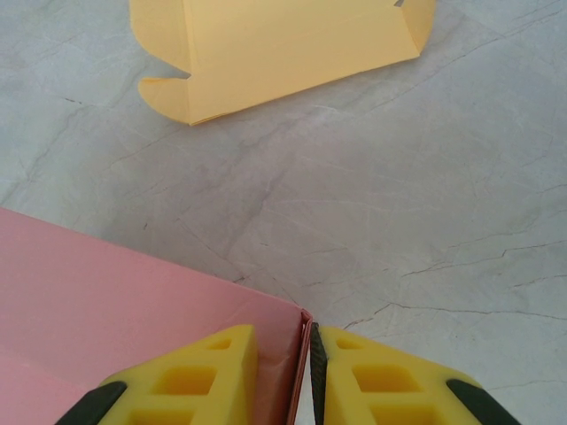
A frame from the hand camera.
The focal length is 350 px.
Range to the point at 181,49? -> 244 mm
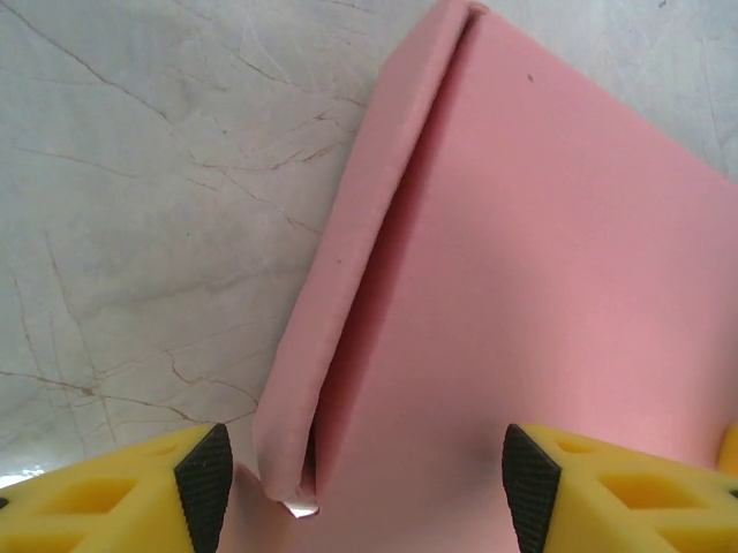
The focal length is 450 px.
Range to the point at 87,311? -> 104 mm
